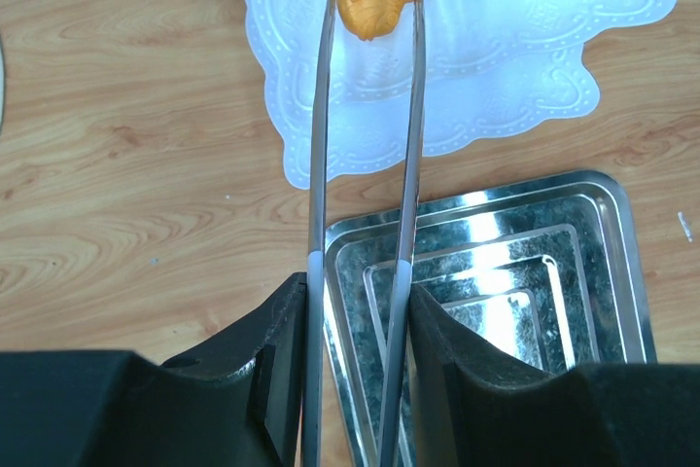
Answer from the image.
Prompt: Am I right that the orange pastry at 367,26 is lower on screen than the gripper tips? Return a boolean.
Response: false

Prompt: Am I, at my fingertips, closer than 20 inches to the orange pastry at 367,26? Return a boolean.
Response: true

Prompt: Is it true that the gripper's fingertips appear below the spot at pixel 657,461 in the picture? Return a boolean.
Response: false

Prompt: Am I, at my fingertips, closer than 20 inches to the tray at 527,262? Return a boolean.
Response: true

